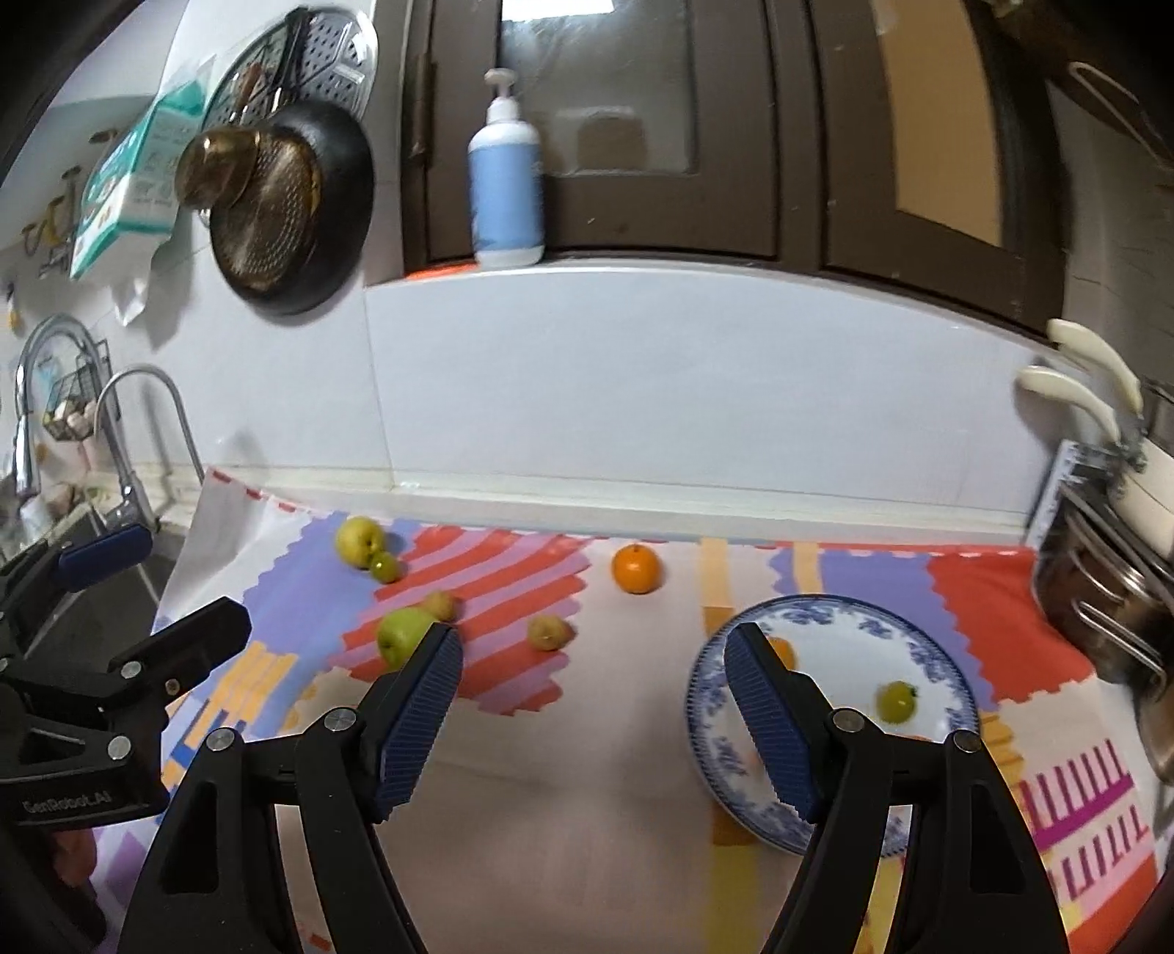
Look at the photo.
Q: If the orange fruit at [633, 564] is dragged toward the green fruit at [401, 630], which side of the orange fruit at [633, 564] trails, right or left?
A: Right.
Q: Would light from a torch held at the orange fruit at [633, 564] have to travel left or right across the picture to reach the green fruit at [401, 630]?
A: Left.
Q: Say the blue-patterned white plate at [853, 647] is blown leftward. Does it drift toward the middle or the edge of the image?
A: The middle.
